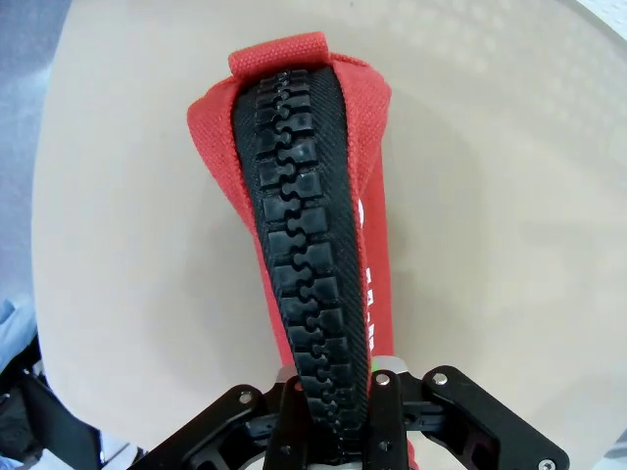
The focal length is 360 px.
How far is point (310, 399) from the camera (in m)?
0.086
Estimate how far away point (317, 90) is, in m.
0.080
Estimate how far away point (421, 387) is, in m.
0.107
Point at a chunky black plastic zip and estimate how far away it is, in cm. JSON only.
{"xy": [290, 201], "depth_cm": 7.2}
